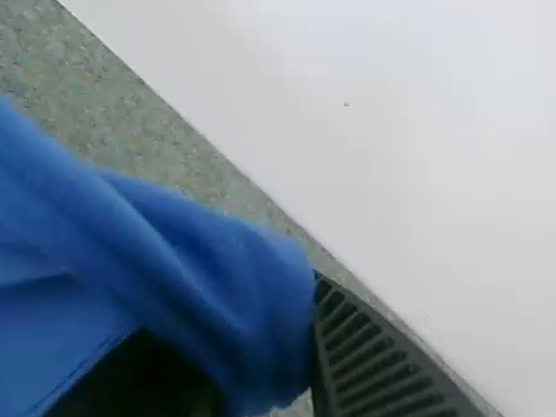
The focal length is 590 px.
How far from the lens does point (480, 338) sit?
0.580 meters

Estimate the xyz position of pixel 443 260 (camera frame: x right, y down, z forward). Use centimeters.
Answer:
(15.1, 4.7, 53.2)

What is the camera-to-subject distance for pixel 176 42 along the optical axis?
485 millimetres

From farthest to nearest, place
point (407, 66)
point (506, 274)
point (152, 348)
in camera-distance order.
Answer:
point (506, 274) → point (407, 66) → point (152, 348)

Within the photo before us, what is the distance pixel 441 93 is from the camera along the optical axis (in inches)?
17.25

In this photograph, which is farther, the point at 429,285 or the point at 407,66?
the point at 429,285

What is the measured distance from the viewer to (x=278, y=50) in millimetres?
462

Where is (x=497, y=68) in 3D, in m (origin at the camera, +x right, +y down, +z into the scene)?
(0.158, -0.100, 0.412)

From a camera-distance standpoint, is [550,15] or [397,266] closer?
[550,15]

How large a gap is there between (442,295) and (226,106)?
27.0 cm

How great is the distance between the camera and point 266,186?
0.548m

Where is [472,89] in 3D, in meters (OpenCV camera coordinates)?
(0.145, -0.088, 0.428)

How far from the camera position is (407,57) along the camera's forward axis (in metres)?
0.431

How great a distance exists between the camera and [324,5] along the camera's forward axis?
429 millimetres

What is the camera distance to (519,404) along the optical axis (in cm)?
61.7

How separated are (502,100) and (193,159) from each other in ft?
0.834

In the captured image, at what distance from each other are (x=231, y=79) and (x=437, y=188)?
0.195 meters

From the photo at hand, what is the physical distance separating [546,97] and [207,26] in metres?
0.262

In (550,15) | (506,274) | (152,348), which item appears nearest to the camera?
(152,348)

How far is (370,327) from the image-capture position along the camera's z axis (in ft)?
0.360

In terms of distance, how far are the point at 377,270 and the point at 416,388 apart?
485 millimetres

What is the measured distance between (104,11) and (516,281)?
16.51 inches

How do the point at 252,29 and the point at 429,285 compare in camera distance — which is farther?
the point at 429,285
